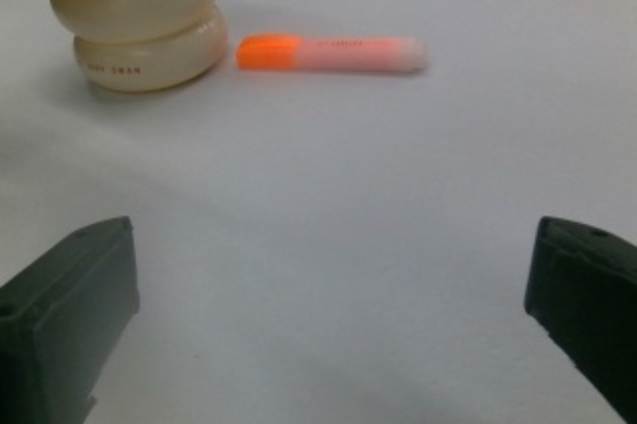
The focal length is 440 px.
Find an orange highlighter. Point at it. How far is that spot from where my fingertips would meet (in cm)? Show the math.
Where the fingertips would meet: pixel (325, 230), depth ~ 11.2 cm
Orange highlighter: pixel (268, 51), depth ~ 27.8 cm
Forward = object depth - fingertip depth = 27.8 - 11.2 = 16.6 cm
Right of the fingertips ~ -2.3 cm
Down from the fingertips ~ -10.5 cm
Straight-line distance = sqrt(forward**2 + right**2 + down**2) = sqrt(16.6**2 + (-2.3)**2 + (-10.5)**2) = 19.8 cm
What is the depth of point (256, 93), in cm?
26.5
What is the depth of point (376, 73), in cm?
26.6
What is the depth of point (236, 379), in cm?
13.9
